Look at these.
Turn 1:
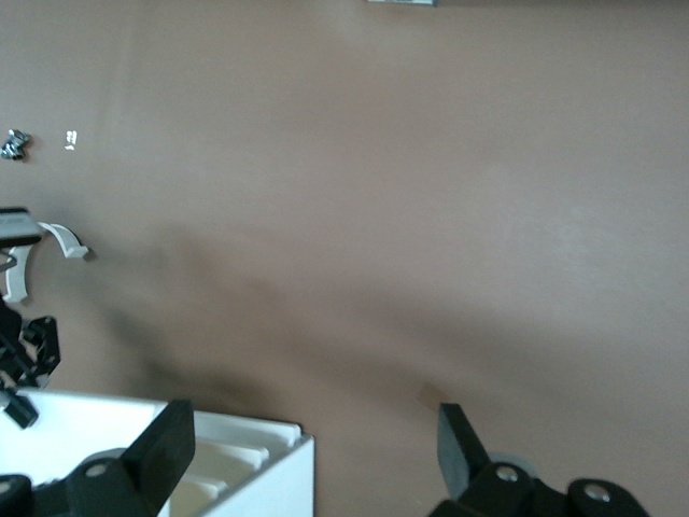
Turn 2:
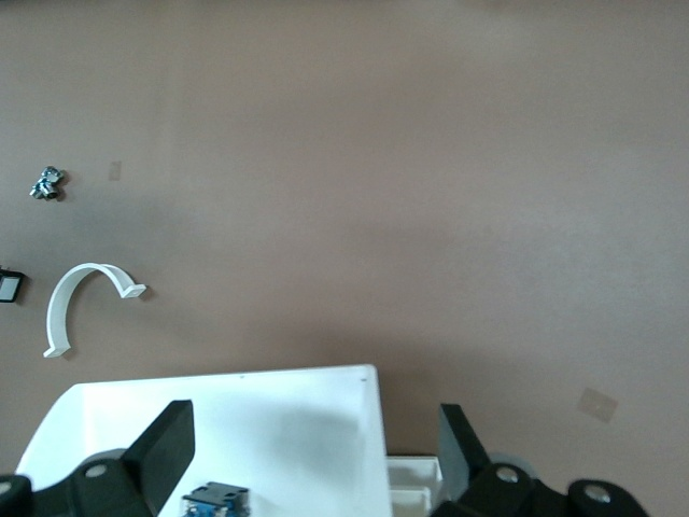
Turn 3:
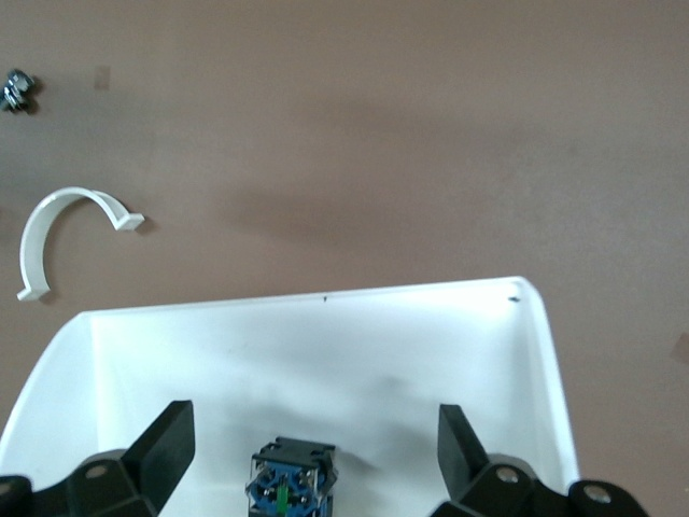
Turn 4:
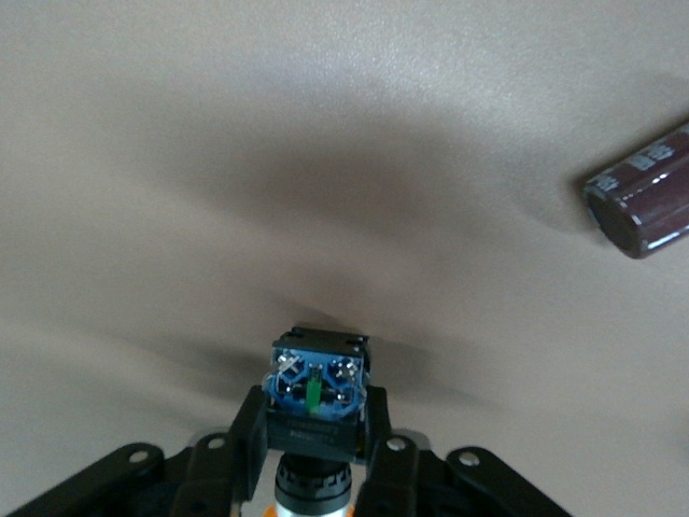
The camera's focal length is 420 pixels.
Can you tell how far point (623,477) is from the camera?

18.4 cm.

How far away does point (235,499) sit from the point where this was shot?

10.5 cm.

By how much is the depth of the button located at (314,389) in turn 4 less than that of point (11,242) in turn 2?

55.1 cm.

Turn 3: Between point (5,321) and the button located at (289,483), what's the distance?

57.0 cm.

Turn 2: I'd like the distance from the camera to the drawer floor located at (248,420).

28.8 cm.

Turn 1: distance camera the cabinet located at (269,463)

41.8 cm.

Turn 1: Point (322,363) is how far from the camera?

49.8 cm.

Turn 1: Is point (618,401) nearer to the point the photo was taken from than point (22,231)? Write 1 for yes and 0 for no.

1

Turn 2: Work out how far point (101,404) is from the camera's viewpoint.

33.6 cm.

